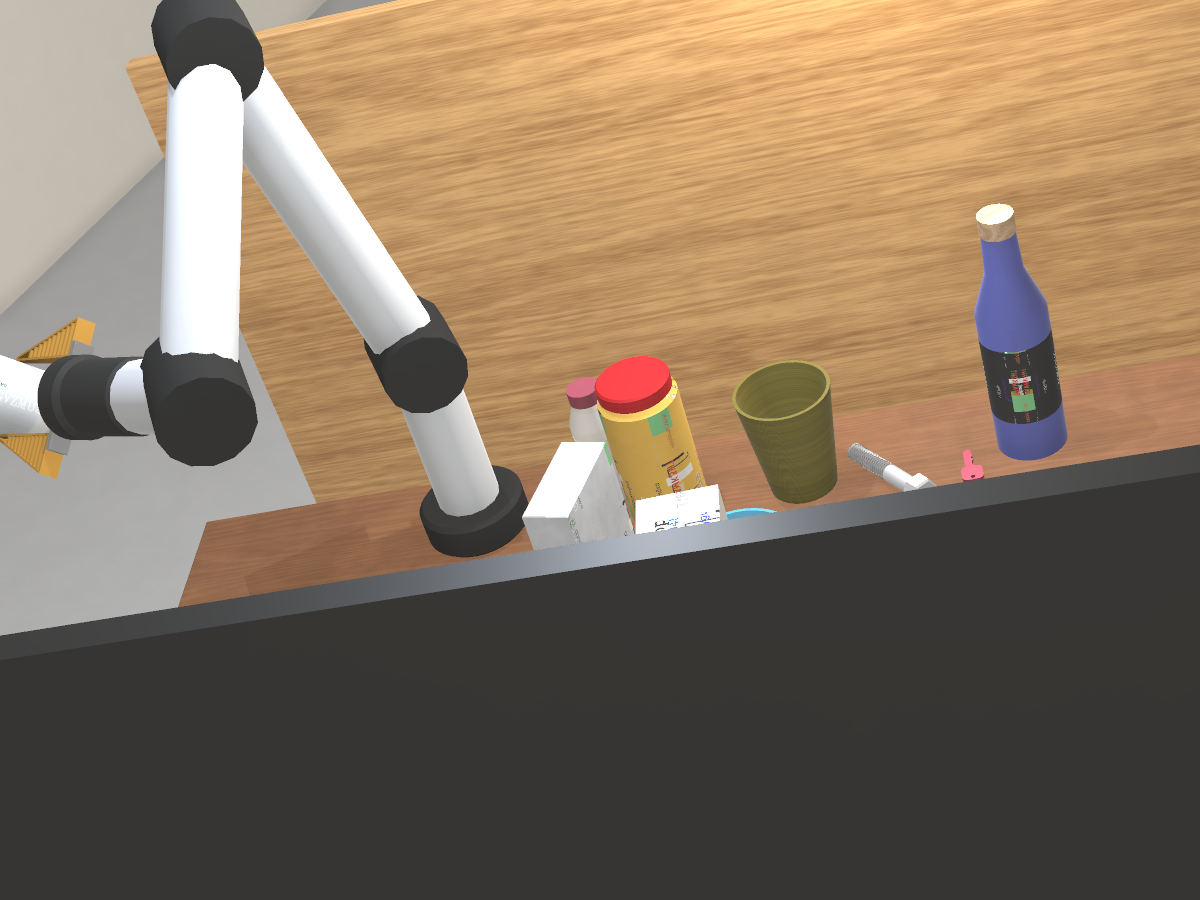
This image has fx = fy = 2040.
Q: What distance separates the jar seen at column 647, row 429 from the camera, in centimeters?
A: 173 cm
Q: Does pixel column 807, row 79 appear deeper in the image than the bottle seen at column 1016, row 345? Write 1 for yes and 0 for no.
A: 1
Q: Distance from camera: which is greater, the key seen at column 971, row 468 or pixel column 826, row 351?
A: pixel column 826, row 351
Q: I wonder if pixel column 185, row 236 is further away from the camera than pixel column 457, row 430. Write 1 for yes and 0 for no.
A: 0
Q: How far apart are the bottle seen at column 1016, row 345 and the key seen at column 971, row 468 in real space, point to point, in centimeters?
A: 13 cm
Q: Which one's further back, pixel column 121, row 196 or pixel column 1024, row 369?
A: pixel column 121, row 196
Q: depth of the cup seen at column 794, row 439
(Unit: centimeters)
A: 172 cm
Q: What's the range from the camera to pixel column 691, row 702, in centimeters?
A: 104 cm
